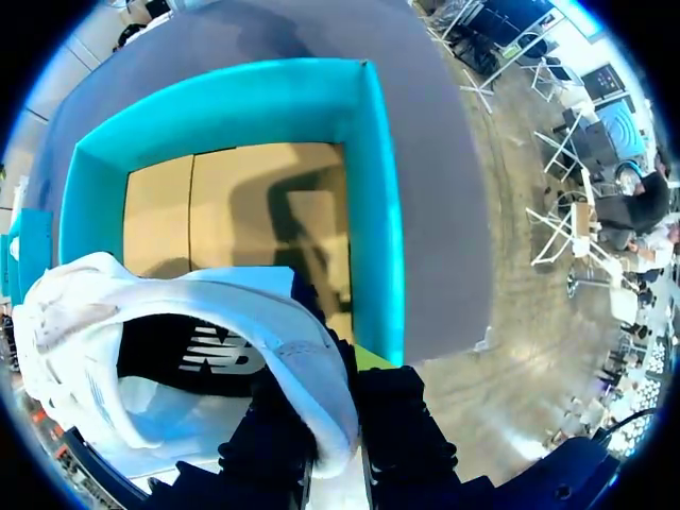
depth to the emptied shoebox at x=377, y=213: 6 inches.
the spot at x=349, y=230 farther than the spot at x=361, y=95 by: 4 inches.
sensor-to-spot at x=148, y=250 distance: 9 inches.
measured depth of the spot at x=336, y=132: 10 inches.
